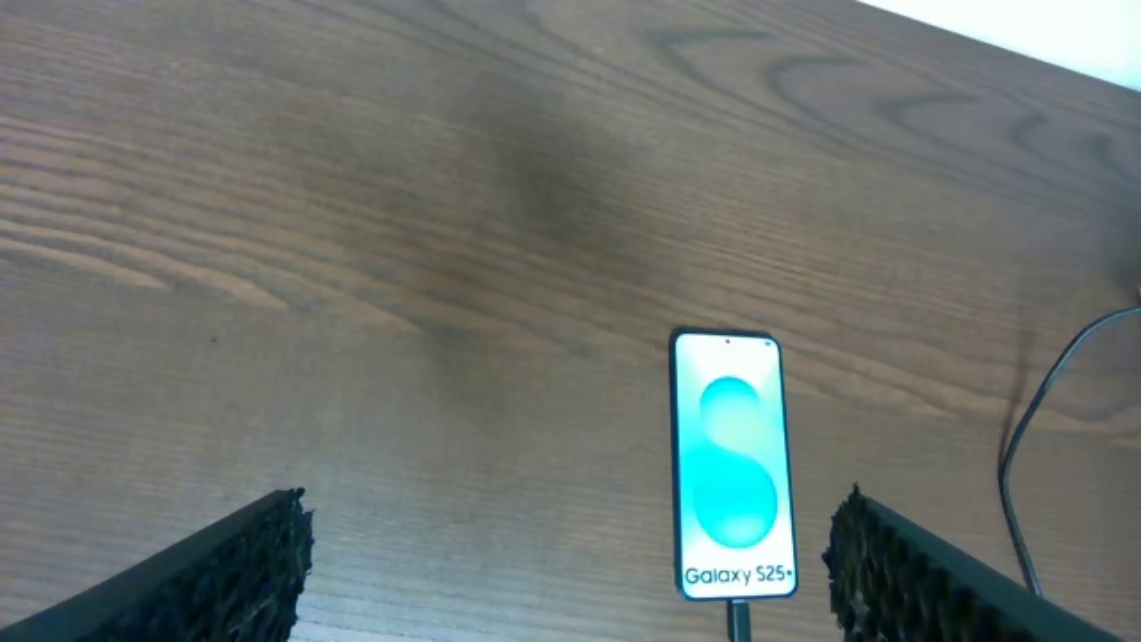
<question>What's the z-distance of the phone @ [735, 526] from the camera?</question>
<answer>About 13.5 inches</answer>
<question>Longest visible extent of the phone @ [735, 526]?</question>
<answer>About 6.3 inches</answer>
